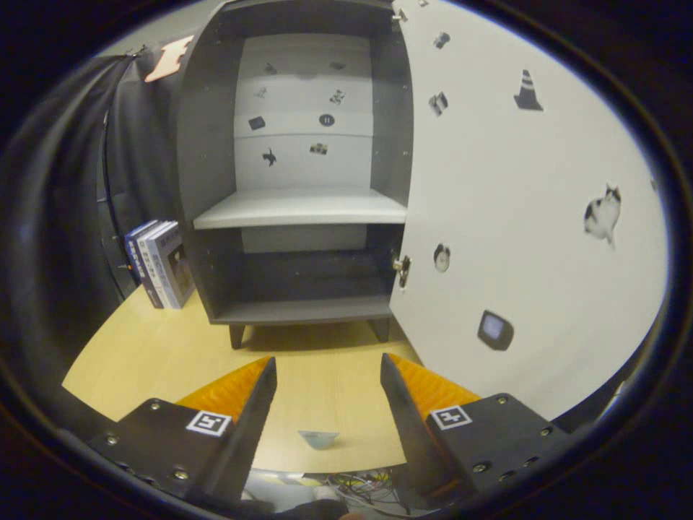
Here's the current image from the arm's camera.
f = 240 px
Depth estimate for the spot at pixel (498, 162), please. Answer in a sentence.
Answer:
The spot at pixel (498, 162) lies at roughly 16.2 cm from the camera.
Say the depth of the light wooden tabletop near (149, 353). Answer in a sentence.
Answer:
The light wooden tabletop near (149, 353) has a depth from the camera of 36.4 cm.
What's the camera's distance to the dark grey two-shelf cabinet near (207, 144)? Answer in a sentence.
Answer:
The depth of the dark grey two-shelf cabinet near (207, 144) is 32.0 cm.
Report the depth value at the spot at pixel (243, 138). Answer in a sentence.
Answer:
The range from the camera to the spot at pixel (243, 138) is 47.6 cm.
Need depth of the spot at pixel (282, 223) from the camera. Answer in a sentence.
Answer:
The spot at pixel (282, 223) appears at a camera distance of 33.1 cm.
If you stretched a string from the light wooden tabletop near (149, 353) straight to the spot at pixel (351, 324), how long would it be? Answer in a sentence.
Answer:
The distance from the light wooden tabletop near (149, 353) to the spot at pixel (351, 324) is 50.8 cm.
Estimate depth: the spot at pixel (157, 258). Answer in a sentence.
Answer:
The spot at pixel (157, 258) appears at a camera distance of 45.4 cm.
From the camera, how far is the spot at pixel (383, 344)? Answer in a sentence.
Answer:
The spot at pixel (383, 344) lies at roughly 48.8 cm from the camera.
